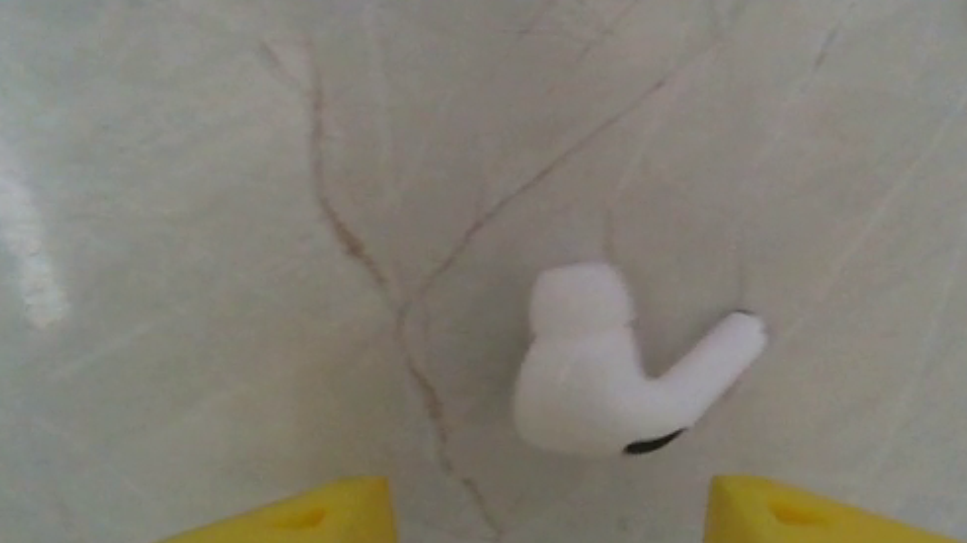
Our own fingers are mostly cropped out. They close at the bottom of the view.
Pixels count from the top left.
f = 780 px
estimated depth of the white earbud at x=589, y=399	9.3 centimetres.
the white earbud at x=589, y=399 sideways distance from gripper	Right: 0.5 centimetres.
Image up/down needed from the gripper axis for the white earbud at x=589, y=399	Up.
